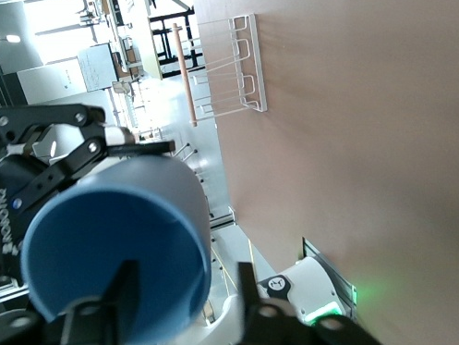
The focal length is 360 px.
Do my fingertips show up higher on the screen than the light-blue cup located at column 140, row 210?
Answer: No.
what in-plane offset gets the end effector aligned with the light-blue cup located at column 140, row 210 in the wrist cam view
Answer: Just 3.3 cm left and 1.6 cm up.
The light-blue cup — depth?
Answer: The camera is 22.1 cm from the light-blue cup.
